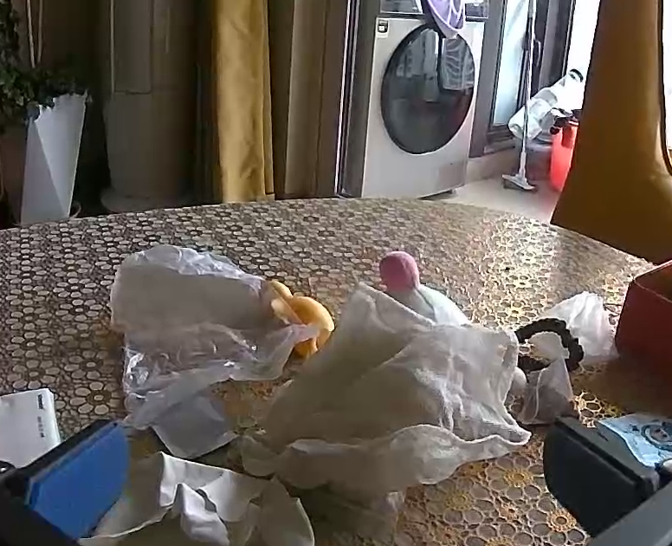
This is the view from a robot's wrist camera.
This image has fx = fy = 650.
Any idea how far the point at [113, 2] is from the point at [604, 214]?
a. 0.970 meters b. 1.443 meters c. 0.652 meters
b.

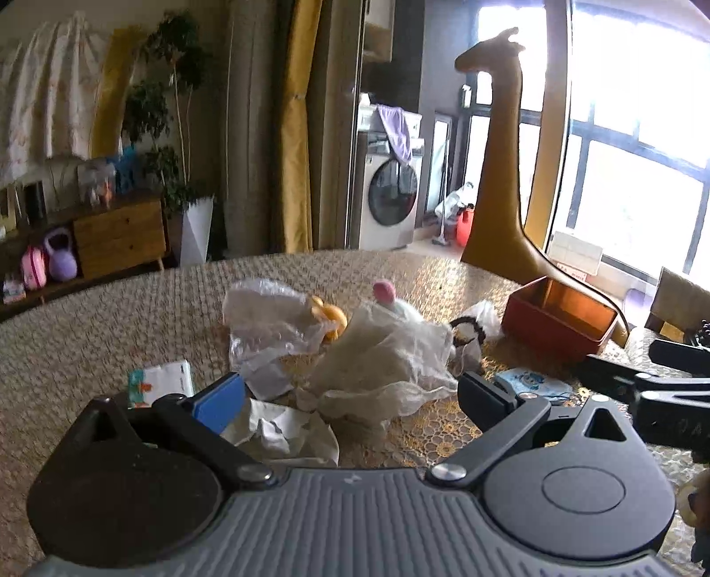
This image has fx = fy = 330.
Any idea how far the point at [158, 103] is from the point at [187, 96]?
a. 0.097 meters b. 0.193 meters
b.

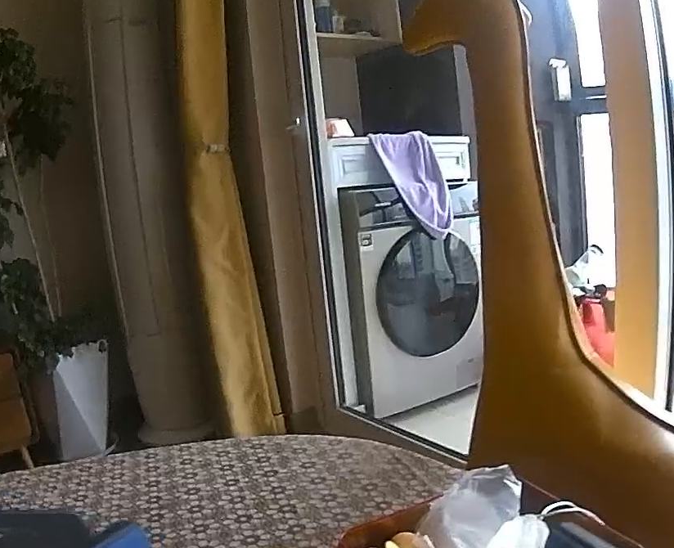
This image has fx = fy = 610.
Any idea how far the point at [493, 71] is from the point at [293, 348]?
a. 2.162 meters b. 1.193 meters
b.

